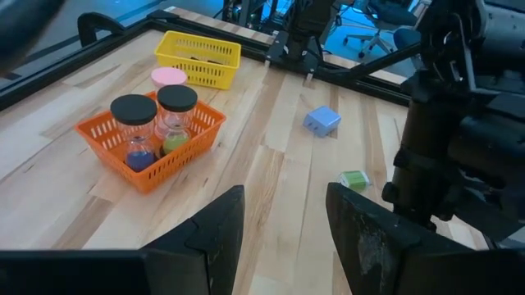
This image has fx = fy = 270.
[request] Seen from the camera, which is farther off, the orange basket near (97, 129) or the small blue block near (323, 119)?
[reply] The small blue block.
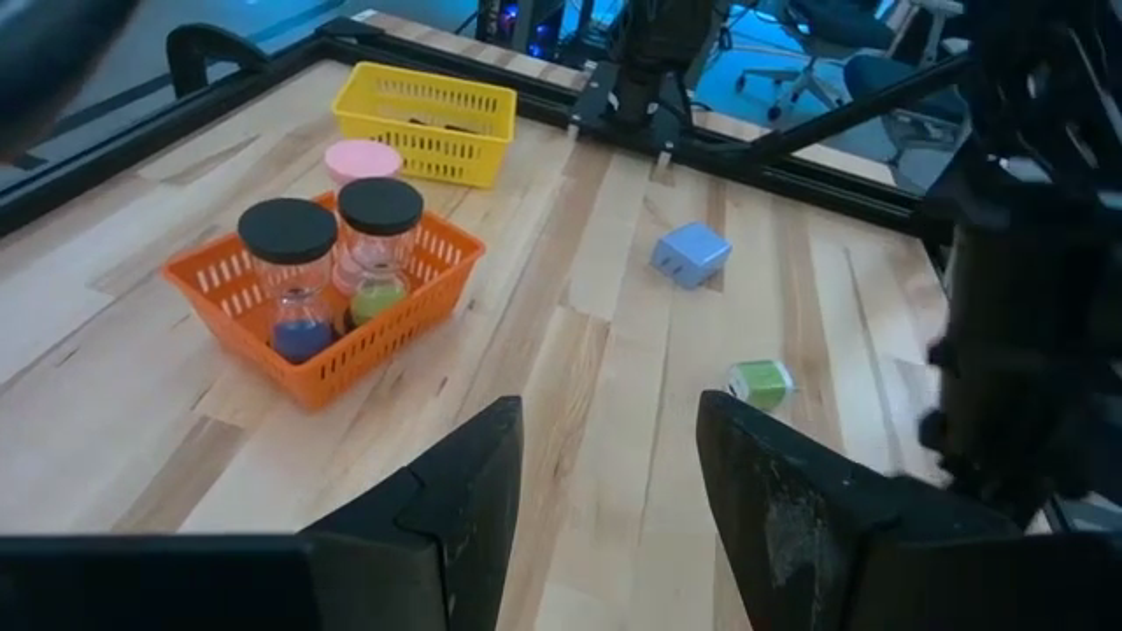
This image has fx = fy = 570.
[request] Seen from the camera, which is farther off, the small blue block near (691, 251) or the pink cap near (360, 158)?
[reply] The small blue block.
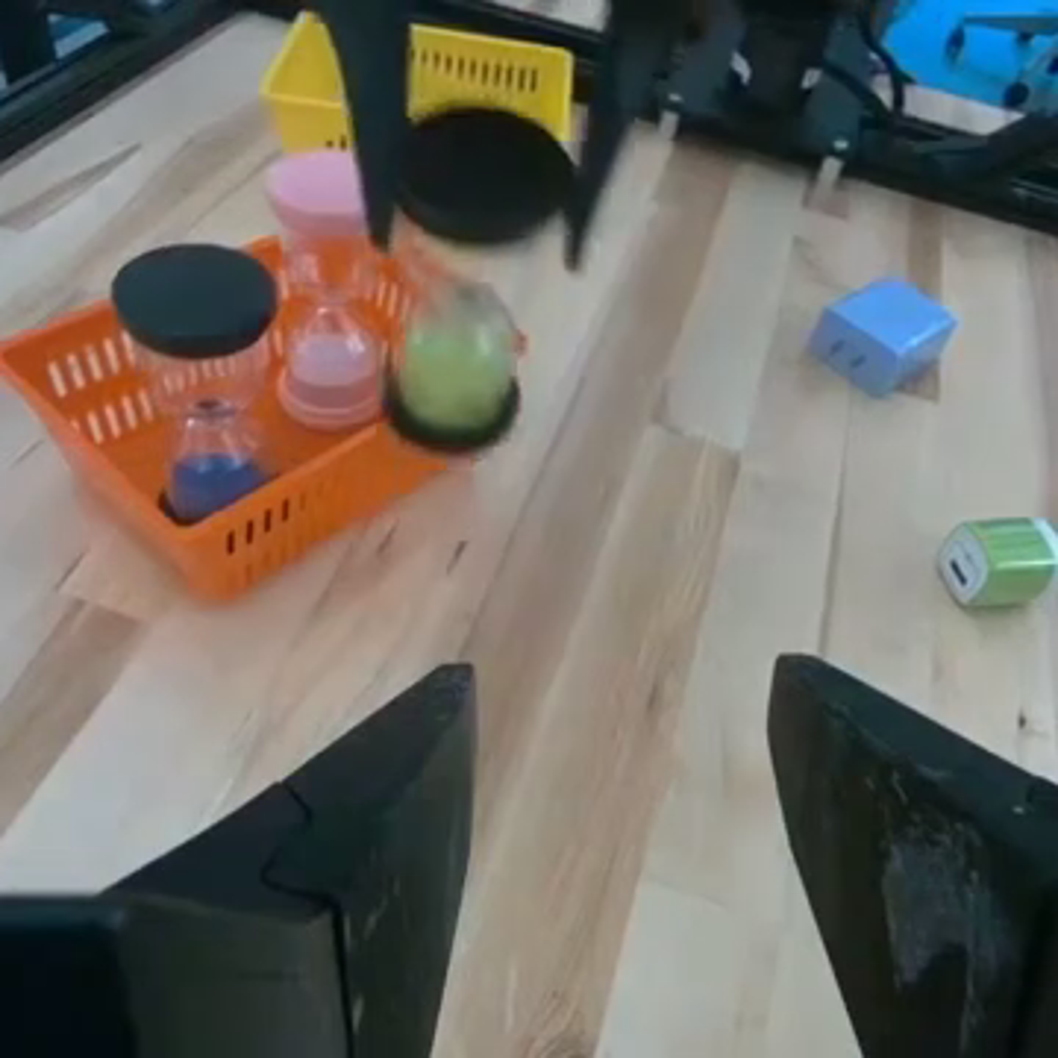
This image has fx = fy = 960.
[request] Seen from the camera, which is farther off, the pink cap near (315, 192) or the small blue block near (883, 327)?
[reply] The small blue block.
